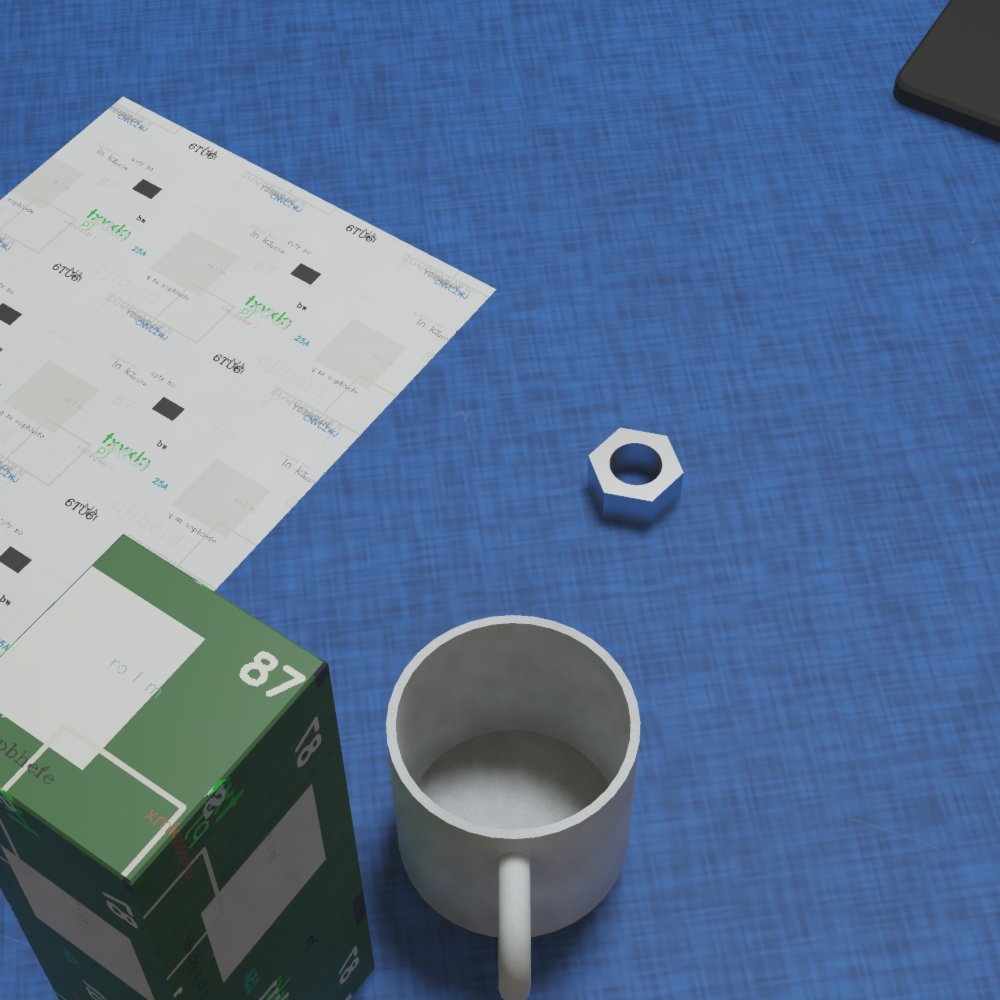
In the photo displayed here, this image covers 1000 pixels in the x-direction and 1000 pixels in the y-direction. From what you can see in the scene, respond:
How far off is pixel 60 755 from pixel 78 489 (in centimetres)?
30.2

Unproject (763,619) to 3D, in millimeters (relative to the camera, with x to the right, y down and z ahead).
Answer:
(98, 44, 704)

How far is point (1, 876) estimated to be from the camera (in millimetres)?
514

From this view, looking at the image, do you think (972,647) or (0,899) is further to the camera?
(972,647)

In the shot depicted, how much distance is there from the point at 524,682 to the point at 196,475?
17.7cm

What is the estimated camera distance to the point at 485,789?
658mm

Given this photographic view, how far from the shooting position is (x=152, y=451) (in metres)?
0.75

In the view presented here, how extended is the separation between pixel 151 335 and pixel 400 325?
0.340ft

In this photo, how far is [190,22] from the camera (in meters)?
0.90

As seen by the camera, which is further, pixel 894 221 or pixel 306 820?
pixel 894 221

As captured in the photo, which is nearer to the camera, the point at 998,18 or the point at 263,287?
the point at 263,287

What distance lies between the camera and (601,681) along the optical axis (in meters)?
0.62

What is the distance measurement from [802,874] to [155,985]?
0.805 feet

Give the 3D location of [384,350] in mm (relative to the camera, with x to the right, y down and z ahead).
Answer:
(-48, -62, 781)

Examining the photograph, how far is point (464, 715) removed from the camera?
655mm

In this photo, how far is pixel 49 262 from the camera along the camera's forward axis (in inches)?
31.93

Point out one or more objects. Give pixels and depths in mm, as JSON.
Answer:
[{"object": "mug", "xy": [513, 764], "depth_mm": 664}]

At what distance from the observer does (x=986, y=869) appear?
2.113ft
